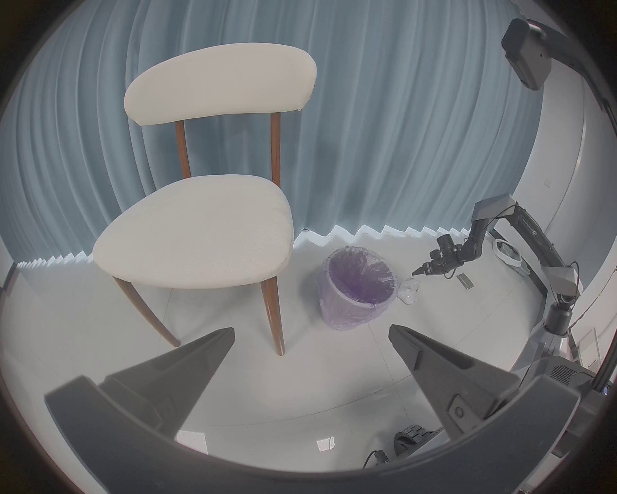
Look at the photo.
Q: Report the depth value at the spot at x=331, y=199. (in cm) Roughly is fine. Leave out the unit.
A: 84
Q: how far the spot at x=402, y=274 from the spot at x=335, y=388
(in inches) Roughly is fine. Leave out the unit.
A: 26
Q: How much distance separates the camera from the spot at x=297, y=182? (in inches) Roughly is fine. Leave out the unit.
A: 29
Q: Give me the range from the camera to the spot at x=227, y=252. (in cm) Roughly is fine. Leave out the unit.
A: 22
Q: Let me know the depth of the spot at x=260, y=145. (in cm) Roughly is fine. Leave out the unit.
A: 57
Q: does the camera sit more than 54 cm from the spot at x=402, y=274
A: yes
